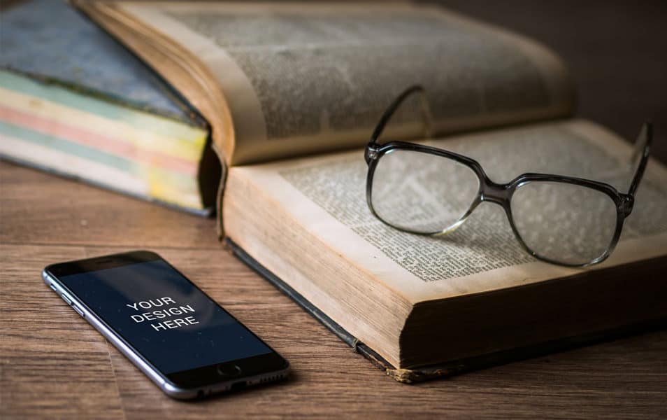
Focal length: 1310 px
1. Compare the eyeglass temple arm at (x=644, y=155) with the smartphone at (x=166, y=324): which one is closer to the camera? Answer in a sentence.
The smartphone is nearer.
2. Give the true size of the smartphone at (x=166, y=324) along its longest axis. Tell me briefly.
Roughly 11.8 cm.
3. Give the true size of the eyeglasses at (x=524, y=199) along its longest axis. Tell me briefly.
Around 14.0 cm long.
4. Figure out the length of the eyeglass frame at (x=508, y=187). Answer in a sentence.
I'd say 14.1 cm.
